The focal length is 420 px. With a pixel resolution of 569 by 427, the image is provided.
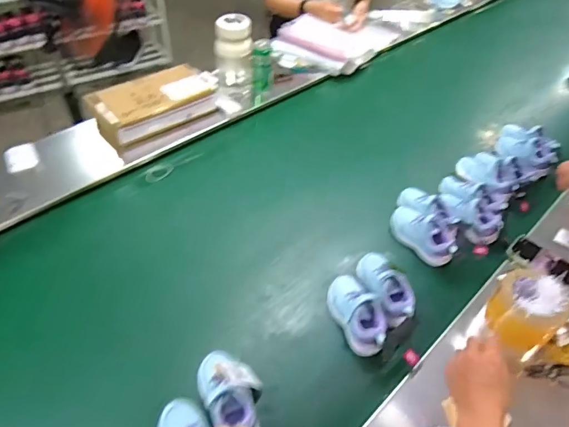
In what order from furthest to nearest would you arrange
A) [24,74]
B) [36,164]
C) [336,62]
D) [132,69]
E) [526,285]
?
[132,69] → [24,74] → [336,62] → [36,164] → [526,285]

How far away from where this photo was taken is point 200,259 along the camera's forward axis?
1.132 metres

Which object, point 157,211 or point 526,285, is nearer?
point 526,285

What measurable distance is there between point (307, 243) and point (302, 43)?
65.4cm

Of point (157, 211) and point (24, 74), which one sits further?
point (24, 74)

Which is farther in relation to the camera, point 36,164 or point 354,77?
point 354,77

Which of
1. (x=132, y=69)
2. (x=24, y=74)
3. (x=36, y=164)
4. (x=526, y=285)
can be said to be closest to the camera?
(x=526, y=285)

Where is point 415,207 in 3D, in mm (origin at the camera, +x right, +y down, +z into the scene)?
(290, -13, 929)

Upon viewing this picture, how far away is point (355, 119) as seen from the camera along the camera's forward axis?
1371 millimetres

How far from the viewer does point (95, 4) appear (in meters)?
1.378

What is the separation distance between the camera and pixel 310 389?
713mm

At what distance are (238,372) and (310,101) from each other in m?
0.918

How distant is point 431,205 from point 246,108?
1.959 feet

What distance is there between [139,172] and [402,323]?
0.706 meters

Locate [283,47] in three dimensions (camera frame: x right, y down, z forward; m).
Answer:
(-0.002, -0.550, 1.386)

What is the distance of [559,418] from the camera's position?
0.660 m

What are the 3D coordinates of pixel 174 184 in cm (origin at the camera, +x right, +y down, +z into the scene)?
(-28.0, -7.3, 107.0)

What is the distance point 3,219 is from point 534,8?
240.1 cm

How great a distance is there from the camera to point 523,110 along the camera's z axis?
135.2 centimetres

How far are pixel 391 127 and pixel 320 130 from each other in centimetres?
23.9

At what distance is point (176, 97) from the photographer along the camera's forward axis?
3.641ft

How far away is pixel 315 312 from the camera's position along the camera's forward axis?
798 millimetres

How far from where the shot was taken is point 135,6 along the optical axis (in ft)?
7.121
